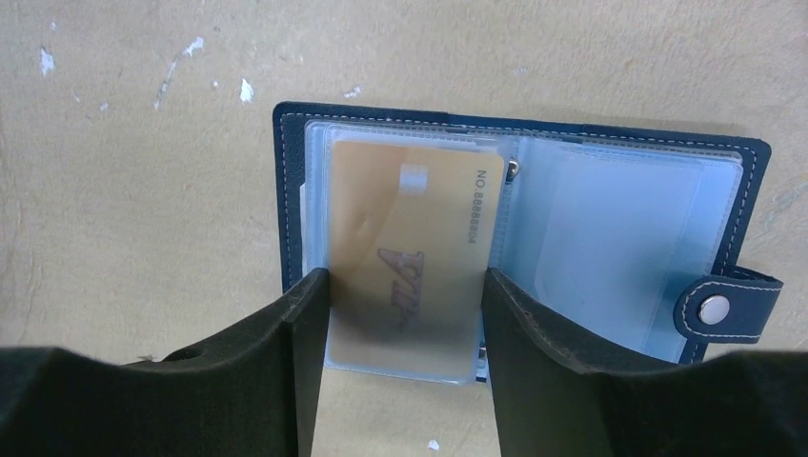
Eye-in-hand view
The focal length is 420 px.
In this image, how far are the gripper's fingertips from the card holder at (627, 200) (m)?
Answer: 0.078 meters.
How far away from the fingertips is the pale orange-tinted credit card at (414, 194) (m)?
Answer: 0.034 meters.
